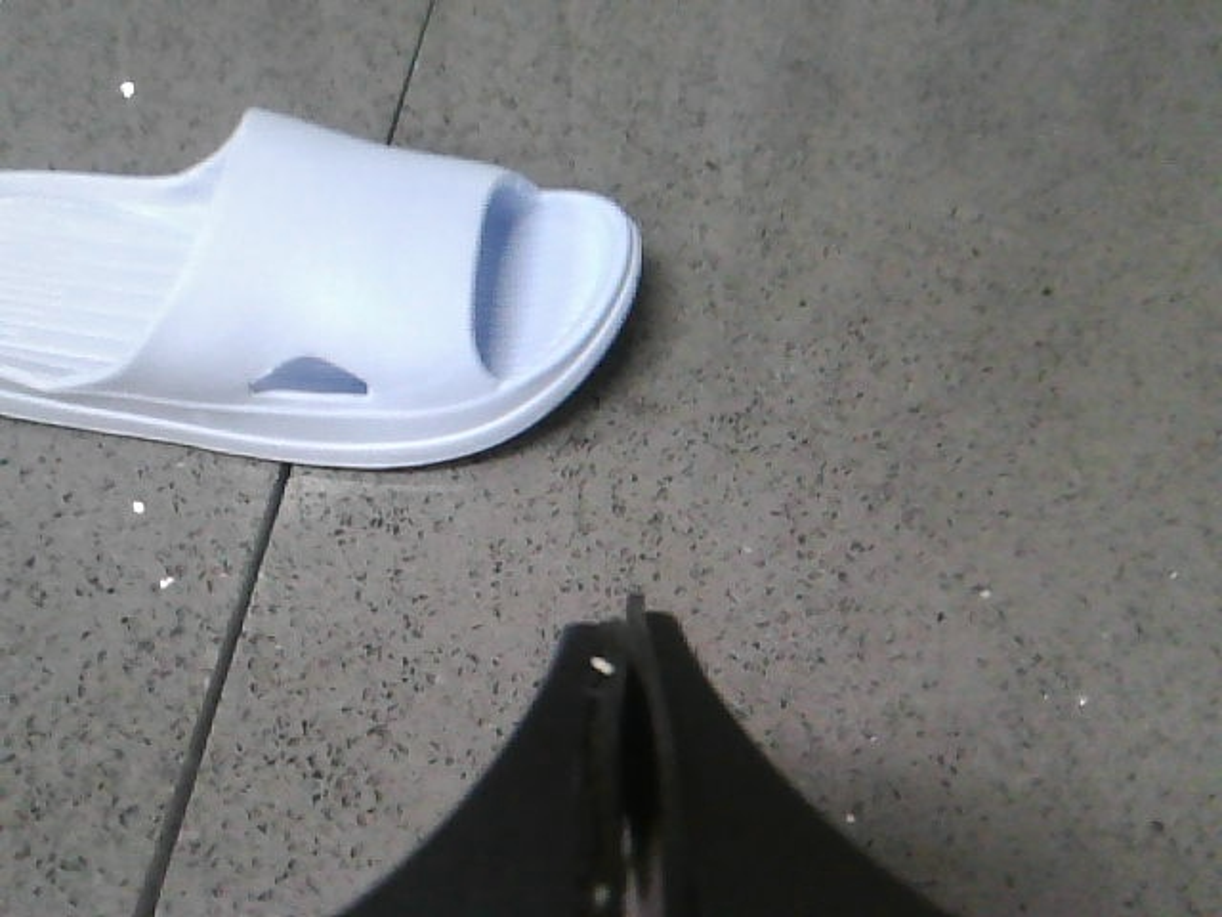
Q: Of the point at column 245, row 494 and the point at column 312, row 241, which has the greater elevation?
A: point at column 312, row 241
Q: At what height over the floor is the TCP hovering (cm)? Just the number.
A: 12.4
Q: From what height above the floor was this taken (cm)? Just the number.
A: 23.9
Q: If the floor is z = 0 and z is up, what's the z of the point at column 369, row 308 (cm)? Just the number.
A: 4.2
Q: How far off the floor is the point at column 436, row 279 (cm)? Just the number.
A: 4.3
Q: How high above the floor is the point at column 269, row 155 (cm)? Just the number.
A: 5.7
